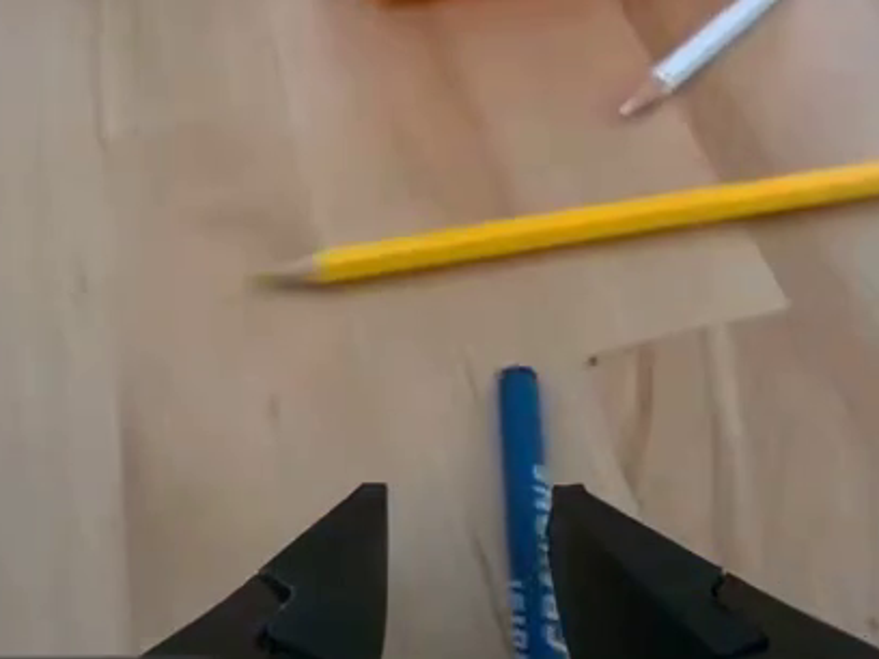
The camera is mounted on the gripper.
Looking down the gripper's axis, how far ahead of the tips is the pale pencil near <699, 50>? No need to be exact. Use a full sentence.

The remaining forward travel before the fingers are even with the pale pencil near <699, 50> is 4 inches.

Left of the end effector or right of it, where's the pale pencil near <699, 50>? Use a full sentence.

Relative to my fingers, the pale pencil near <699, 50> is on my right.

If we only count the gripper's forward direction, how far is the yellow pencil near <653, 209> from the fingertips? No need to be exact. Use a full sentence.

Looking down the gripper's axis, the fingertips are behind the yellow pencil near <653, 209> by 2 inches.

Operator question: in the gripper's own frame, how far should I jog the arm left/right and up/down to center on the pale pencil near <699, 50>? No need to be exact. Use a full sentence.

In the tool frame, pointing the fingers straight at the pale pencil near <699, 50> calls for a shift of 2 inches right and 3 inches up.

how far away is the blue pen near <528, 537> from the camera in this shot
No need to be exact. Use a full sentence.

Measured from the camera, the blue pen near <528, 537> is 5 inches away.

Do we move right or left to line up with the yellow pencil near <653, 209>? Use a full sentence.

For alignment with the yellow pencil near <653, 209>, the direction of travel is right.

